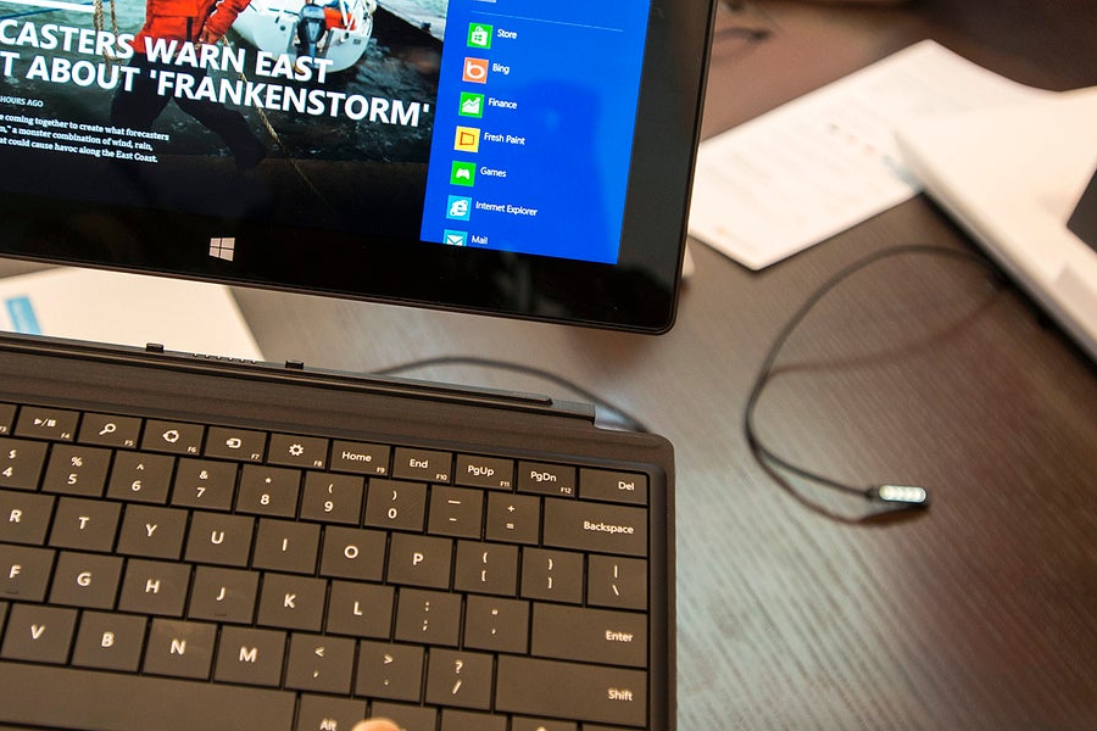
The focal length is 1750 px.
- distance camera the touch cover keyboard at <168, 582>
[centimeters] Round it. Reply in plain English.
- The distance between the lens and the touch cover keyboard at <168, 582> is 47 centimeters.
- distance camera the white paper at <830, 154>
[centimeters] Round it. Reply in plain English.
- The distance between the lens and the white paper at <830, 154> is 74 centimeters.
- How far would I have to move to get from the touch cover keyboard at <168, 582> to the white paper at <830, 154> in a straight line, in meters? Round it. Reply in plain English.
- In the real scene, the touch cover keyboard at <168, 582> and the white paper at <830, 154> are separated by 0.37 meters, point to point.
